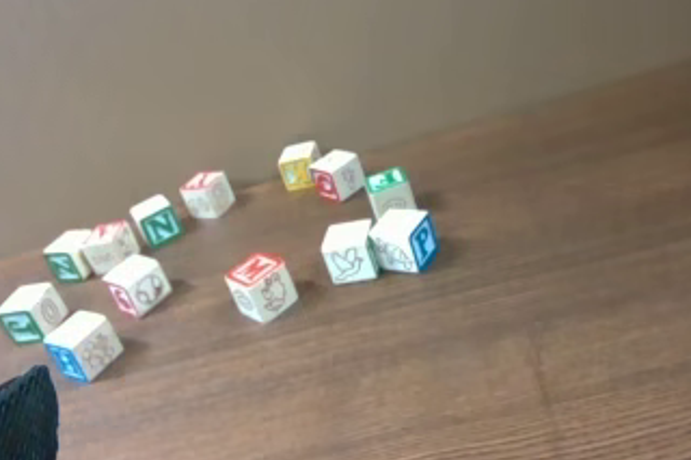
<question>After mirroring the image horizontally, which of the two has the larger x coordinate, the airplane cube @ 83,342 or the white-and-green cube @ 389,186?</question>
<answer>The airplane cube.</answer>
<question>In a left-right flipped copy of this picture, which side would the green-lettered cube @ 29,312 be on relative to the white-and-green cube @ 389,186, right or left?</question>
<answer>Right.</answer>
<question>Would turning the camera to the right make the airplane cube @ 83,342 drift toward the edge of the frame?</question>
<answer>Yes.</answer>
